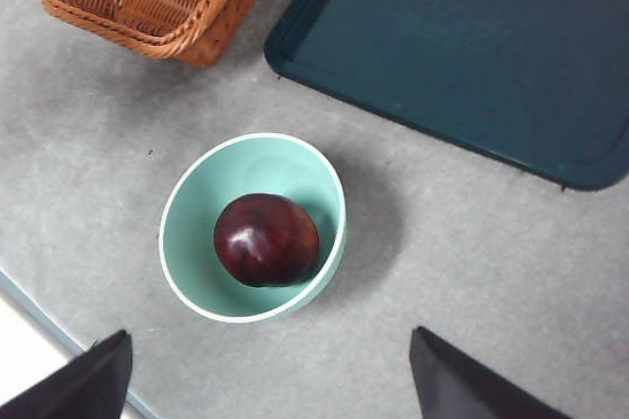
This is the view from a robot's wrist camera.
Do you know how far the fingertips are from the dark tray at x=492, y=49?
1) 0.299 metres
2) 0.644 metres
1
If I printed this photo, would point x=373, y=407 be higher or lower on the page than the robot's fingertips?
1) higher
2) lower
2
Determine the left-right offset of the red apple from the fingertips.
Left: 0.004 metres.
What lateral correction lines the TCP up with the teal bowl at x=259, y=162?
Left: 0.008 metres.
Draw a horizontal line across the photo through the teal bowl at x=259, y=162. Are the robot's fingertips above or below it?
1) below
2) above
1
